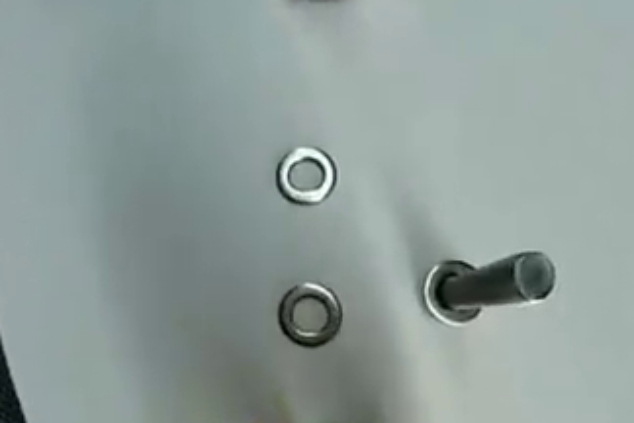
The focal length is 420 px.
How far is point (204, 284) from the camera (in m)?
0.128
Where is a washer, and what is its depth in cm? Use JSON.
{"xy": [304, 155], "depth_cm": 13.1}
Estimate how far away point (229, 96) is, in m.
0.134
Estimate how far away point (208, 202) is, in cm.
13.0
